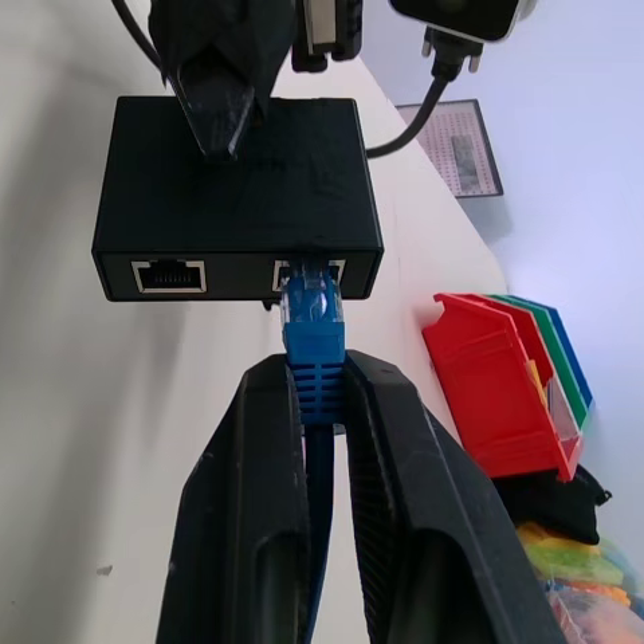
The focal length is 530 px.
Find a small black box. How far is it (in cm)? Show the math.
Position in the image: (189, 228)
Opposite edges: (101, 198), (372, 198)
Apparent size = 372 − 101 = 271 px
Actual size ≈ 6.3 cm
Distance from the camera = focal length × actual size / apparent size = 530 × 6.3 / 271 = 12.3 cm
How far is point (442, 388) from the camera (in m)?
0.52
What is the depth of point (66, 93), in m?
0.24
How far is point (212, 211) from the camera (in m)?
0.12
